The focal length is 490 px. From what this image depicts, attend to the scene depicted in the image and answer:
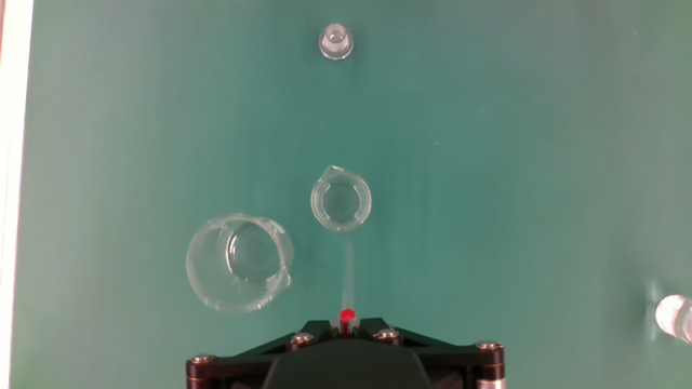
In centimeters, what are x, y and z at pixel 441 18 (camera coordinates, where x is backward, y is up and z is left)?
(-55.1, 20.6, -10.3)

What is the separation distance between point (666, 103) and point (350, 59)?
1.175 ft

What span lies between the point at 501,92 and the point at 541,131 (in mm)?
63

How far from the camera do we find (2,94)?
548 millimetres

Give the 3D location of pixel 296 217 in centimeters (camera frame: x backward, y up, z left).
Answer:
(-54.6, -1.8, 6.0)

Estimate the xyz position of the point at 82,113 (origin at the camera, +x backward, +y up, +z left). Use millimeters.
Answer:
(-548, 98, 299)

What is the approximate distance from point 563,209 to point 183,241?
0.426m

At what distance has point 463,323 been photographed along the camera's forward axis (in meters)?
0.545

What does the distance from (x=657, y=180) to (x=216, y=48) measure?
0.516m

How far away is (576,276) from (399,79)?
11.64 inches

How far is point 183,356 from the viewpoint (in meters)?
0.544

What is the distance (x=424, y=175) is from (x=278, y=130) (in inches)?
6.76

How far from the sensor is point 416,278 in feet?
1.790

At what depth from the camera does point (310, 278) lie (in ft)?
1.788

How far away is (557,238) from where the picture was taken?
547 mm

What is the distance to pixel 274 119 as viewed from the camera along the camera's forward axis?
21.58 inches

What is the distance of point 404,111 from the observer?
54.9 centimetres

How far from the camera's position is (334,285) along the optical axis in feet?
1.788
